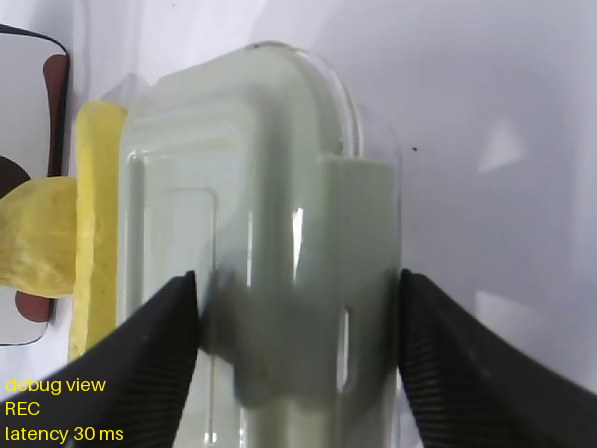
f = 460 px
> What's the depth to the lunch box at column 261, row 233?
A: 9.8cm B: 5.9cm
A
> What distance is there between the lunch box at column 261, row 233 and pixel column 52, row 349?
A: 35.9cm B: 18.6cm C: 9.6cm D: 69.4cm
A
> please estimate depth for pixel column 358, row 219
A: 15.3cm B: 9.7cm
B
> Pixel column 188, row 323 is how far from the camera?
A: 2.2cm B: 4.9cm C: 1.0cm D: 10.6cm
D
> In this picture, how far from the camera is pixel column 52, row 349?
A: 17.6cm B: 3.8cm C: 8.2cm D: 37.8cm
D
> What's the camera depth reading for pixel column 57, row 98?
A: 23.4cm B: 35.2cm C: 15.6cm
B
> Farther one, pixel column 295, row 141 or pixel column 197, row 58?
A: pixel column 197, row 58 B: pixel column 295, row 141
A
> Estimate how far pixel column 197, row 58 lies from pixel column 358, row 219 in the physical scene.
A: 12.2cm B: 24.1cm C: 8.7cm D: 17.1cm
D
